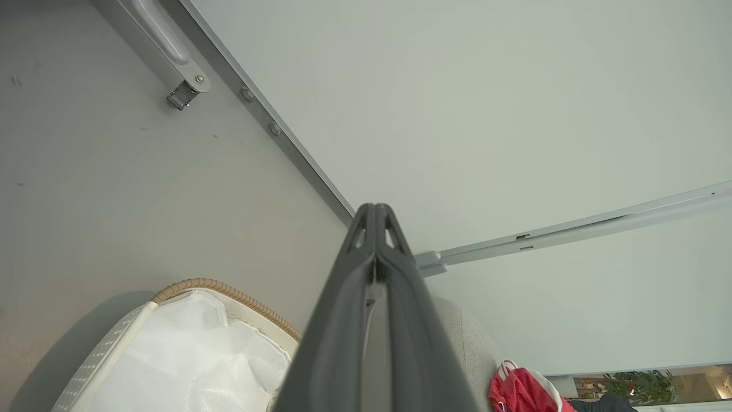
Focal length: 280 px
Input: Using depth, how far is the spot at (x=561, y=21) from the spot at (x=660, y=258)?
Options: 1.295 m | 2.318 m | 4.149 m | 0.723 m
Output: 0.723 m
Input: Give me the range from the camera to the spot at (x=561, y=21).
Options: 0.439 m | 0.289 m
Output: 0.439 m
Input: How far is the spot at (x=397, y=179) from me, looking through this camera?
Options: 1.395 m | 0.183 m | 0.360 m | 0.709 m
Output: 0.709 m
